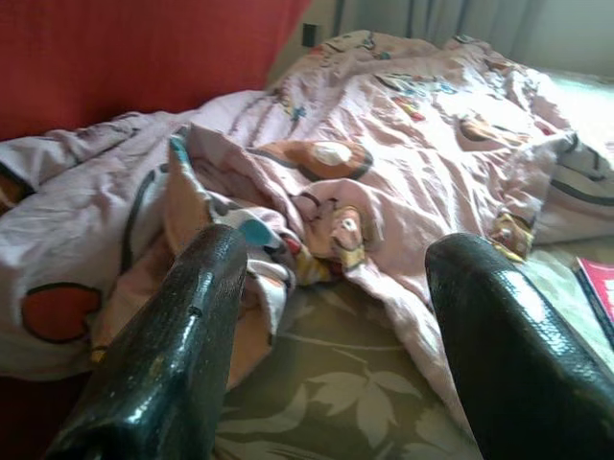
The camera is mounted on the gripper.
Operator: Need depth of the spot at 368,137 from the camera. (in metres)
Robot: I'd say 0.651 m.
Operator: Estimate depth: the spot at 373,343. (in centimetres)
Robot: 33.0 cm.
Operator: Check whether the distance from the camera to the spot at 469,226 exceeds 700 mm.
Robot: no
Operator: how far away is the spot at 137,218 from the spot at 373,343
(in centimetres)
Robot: They're about 24.0 cm apart.
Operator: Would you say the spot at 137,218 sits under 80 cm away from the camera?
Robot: yes
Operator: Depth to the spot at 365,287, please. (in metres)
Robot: Roughly 0.302 m from the viewpoint.
